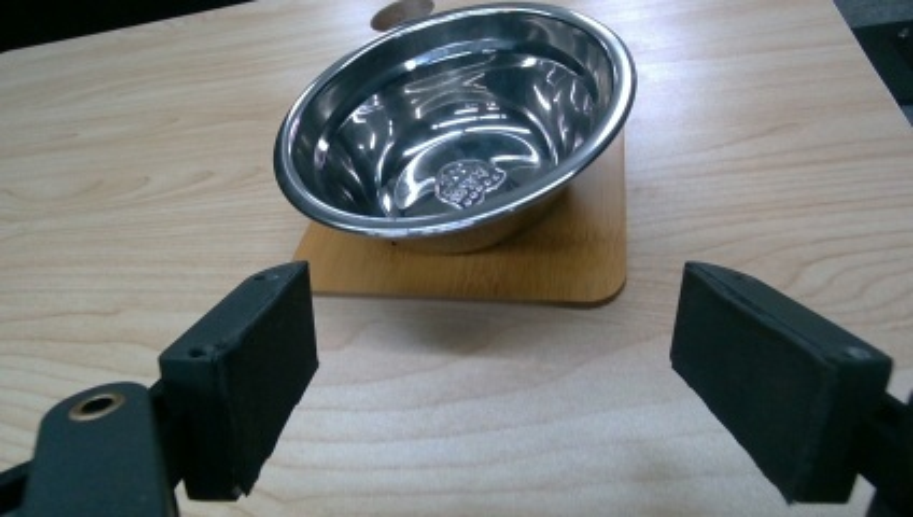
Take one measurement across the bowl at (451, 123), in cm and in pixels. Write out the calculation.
True size ~ 12.6 cm
Edges: (308, 215), (616, 36)
Size in pixels = sqrt((616 - 308)**2 + (215 - 36)**2) = 356 px
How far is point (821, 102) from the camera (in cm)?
19.5
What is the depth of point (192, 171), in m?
0.286
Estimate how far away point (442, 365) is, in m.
0.165
